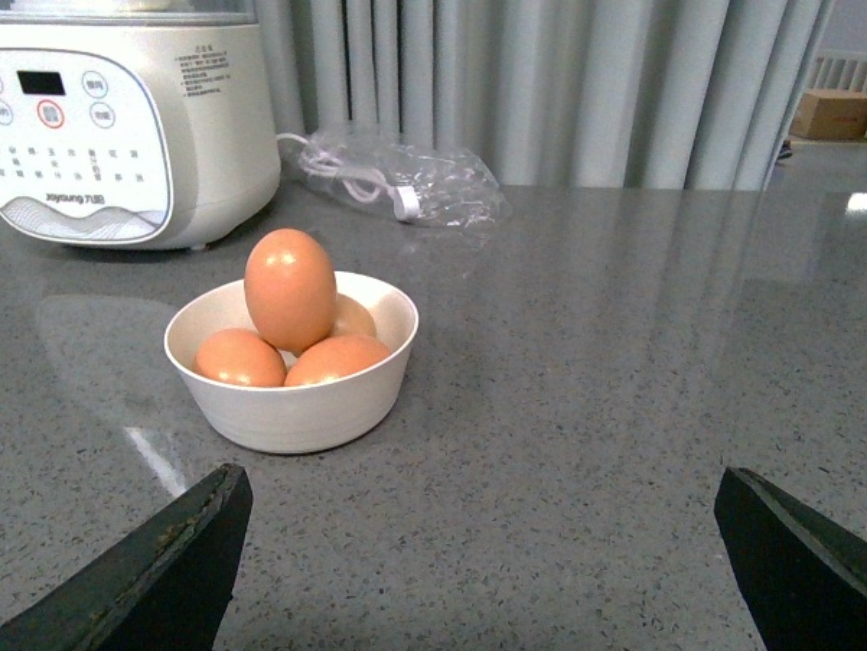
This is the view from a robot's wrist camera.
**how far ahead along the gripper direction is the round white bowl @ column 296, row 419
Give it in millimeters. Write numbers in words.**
One hundred eighteen millimetres.

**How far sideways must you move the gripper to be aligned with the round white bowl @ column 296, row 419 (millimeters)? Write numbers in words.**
Sixty-three millimetres left.

